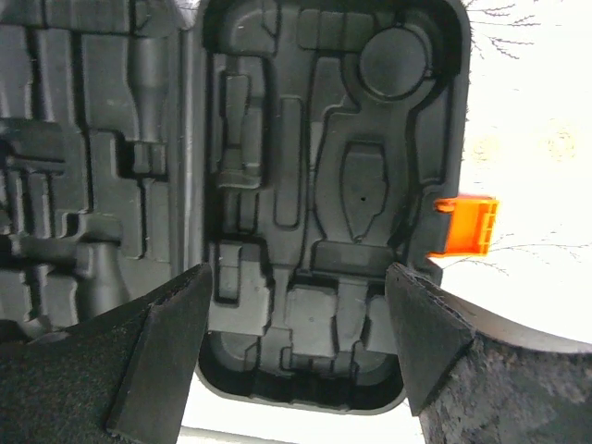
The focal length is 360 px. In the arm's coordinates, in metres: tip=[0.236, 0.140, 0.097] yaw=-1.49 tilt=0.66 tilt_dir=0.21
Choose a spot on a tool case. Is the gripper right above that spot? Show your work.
Tool case: at (270, 141)
Where the gripper would land: (312, 228)
Error right in the picture ~ -0.024 m
Error up in the picture ~ 0.053 m
Picture right, in the arm's axes = (cos(yaw), sin(yaw)) = (cos(-1.49), sin(-1.49)) = (0.081, -0.997)
Picture up, in the arm's axes = (-sin(yaw), cos(yaw)) = (0.997, 0.081)
Move = error right * picture right + error up * picture up = -0.024 * (0.081, -0.997) + 0.053 * (0.997, 0.081) = (0.051, 0.028) m
Target = tip + move = (0.236, 0.140) + (0.051, 0.028) = (0.287, 0.168) m
Distance to move = sqrt(0.051**2 + 0.028**2) = 0.058 m
Lined up (within 0.02 m)? 0.058 >= 0.02, so no
